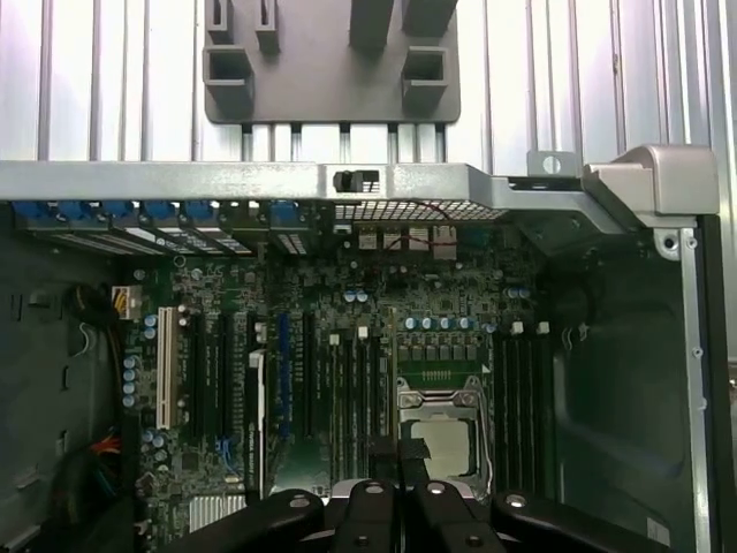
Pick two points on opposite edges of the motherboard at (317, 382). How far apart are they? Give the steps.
True span: about 31.1 cm
Edge pixels: (124, 406), (544, 355)
Span in pixels = sqrt((544 - 124)^2 + (406 - 355)^2) = 423 px
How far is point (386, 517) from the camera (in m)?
0.100
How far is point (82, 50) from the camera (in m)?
0.365
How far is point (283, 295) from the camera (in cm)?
34.2
